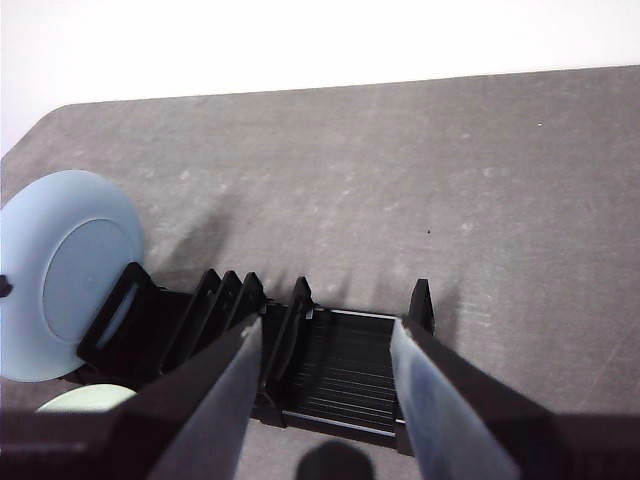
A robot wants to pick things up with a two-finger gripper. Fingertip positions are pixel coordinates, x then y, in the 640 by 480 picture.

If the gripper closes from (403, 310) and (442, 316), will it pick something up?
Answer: Yes

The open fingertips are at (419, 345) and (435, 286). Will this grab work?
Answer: Yes

